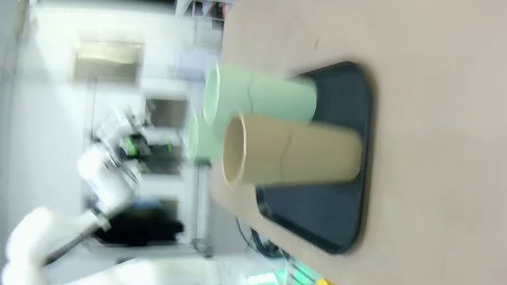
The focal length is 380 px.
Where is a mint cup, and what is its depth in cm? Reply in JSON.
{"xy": [235, 91], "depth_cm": 49.1}
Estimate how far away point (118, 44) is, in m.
3.627
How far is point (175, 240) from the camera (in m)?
4.201
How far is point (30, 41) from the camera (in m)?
3.126
